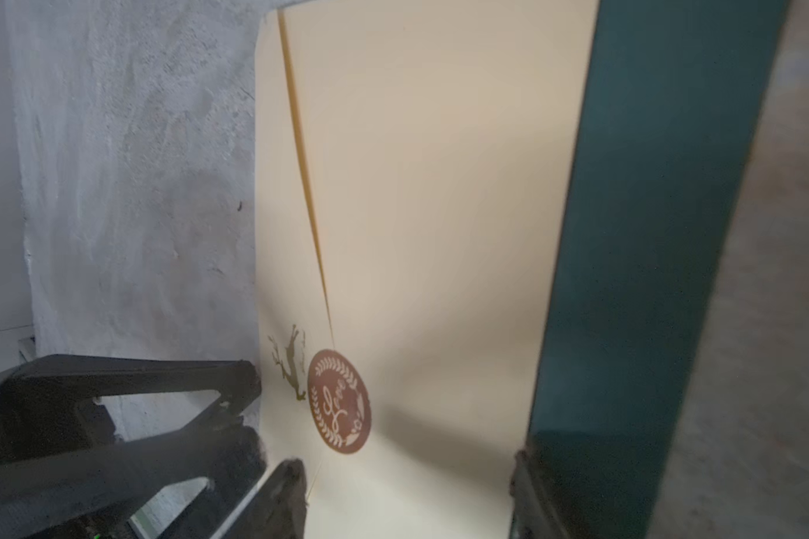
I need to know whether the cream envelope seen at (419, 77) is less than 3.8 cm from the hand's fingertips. No.
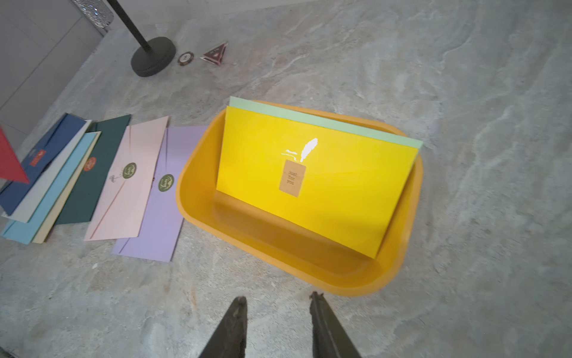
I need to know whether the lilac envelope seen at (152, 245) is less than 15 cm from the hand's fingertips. No.
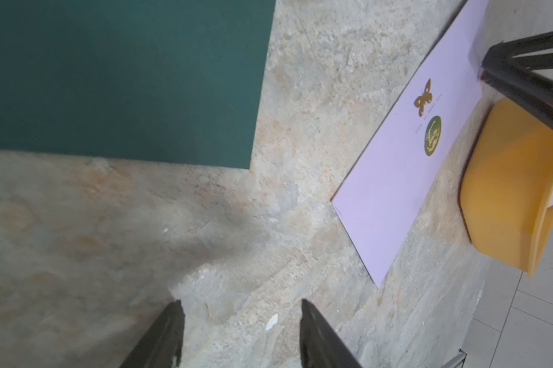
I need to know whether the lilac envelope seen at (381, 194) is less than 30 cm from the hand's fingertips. Yes.
